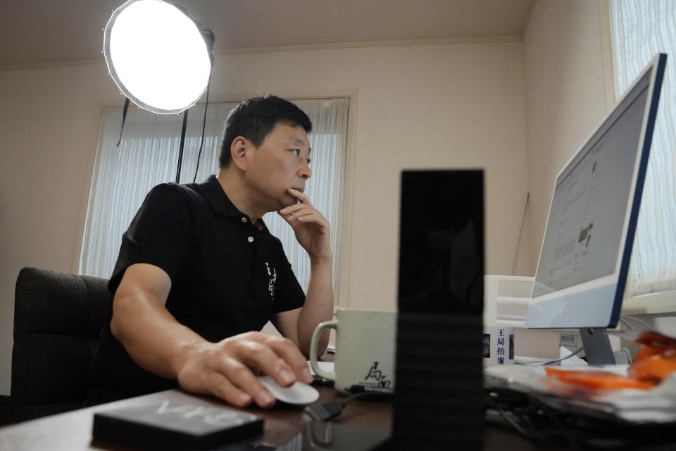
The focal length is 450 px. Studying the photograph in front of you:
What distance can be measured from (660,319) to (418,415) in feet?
3.74

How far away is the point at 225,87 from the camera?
3242 millimetres

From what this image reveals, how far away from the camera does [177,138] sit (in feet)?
10.7

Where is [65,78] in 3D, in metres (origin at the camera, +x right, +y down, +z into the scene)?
(-2.15, -1.16, 3.55)

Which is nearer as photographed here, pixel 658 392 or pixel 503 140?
pixel 658 392

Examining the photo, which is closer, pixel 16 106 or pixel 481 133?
pixel 481 133

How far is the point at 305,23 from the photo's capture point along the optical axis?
296 cm

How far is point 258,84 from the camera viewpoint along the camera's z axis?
10.6ft

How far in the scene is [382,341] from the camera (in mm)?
537

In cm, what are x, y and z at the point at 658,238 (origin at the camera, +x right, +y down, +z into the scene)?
(82, 3, 115)

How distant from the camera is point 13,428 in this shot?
319 millimetres

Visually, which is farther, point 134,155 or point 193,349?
point 134,155

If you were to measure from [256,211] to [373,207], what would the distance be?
61.9 inches

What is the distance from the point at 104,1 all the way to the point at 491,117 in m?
2.54

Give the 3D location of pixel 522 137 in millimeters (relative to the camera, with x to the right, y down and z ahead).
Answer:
(1143, -547, 2777)

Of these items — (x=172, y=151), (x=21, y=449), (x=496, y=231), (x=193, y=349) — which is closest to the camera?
(x=21, y=449)

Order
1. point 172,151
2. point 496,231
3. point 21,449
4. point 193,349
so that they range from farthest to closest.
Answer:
point 172,151, point 496,231, point 193,349, point 21,449

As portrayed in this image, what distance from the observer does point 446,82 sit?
9.63 ft

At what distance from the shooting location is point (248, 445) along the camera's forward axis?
31 cm

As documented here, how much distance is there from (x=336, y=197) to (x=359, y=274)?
526 millimetres

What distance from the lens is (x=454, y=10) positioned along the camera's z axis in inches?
108

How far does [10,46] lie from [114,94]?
0.83m

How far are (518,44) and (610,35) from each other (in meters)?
1.50
